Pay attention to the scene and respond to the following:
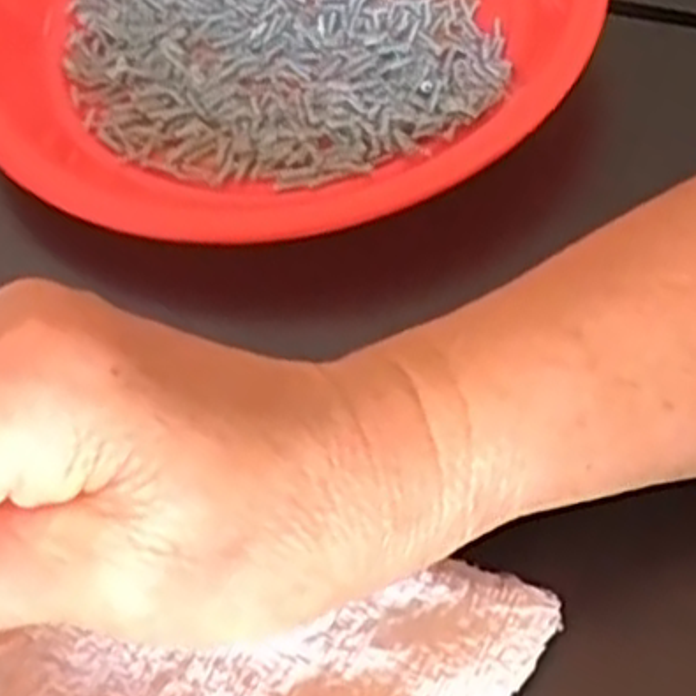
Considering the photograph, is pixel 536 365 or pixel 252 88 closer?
pixel 536 365

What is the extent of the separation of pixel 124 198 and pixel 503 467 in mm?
181

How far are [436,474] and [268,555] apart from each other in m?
0.040

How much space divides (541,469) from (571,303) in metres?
0.039

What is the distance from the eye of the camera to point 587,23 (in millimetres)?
375

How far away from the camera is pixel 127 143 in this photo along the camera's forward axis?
0.400m

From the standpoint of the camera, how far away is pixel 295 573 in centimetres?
21.7

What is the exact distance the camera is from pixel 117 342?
0.666 feet

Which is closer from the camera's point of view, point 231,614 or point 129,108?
point 231,614

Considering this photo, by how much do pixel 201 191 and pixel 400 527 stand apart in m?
0.186

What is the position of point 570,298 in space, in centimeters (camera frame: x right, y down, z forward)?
(5.1, -1.1, 26.0)

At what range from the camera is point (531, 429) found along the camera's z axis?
0.243 metres

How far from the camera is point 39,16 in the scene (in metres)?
0.425

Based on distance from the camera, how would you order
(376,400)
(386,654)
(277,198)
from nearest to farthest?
(376,400) < (386,654) < (277,198)

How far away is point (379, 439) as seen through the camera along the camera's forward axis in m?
0.229

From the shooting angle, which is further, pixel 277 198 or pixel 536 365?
pixel 277 198

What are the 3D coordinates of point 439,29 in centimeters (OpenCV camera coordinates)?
(3.3, -11.6, 40.8)

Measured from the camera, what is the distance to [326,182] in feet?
1.241

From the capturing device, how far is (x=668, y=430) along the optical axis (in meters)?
0.260

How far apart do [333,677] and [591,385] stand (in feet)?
0.296

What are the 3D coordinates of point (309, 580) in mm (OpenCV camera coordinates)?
(-7, 44, 220)

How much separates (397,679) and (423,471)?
5.6 centimetres

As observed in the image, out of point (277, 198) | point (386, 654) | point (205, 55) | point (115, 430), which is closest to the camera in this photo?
point (115, 430)
